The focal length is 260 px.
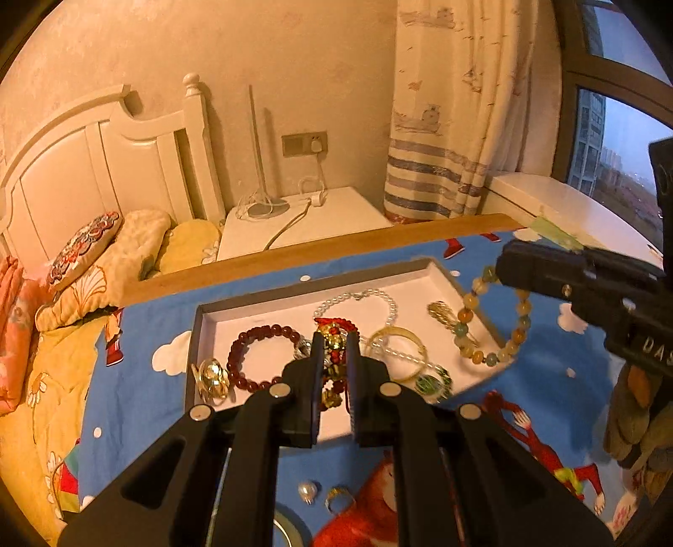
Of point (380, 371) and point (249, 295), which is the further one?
point (249, 295)

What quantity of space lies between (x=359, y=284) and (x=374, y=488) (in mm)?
220

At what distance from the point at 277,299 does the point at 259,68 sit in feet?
2.898

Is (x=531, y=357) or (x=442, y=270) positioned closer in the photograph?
(x=531, y=357)

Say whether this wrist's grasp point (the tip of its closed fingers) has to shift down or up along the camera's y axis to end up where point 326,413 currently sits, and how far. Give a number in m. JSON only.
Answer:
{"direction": "down", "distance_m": 0.080}

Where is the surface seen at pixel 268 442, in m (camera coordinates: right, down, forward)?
(-0.018, 0.044, 0.057)

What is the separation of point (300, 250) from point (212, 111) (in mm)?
758

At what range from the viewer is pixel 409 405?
7.0 centimetres

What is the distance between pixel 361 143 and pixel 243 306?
0.911 m

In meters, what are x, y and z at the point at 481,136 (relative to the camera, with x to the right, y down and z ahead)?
(0.340, -0.327, 0.467)

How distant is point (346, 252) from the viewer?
1.269 ft

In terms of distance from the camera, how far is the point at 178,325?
27.5 centimetres

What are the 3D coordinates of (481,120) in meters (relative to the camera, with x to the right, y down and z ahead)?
(0.335, -0.358, 0.446)

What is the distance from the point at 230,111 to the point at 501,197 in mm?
916

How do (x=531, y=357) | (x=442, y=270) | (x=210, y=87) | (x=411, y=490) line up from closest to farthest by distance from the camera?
(x=411, y=490)
(x=531, y=357)
(x=442, y=270)
(x=210, y=87)

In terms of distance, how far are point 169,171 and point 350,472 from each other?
101.9 centimetres

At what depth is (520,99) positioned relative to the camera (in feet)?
1.335

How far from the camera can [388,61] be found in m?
0.749

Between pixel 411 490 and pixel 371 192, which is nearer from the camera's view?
pixel 411 490

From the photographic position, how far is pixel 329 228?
0.760m

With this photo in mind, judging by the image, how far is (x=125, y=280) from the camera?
54.3cm

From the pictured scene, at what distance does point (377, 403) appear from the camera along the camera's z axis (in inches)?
3.02

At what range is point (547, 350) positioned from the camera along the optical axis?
0.219m

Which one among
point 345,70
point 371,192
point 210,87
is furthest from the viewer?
point 371,192

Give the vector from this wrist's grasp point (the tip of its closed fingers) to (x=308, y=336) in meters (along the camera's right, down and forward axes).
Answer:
(-0.028, 0.027, 0.133)

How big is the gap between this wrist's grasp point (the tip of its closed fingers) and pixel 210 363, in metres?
0.155

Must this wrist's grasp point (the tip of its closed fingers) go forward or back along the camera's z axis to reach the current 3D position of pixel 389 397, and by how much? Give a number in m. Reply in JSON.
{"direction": "back", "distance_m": 0.056}
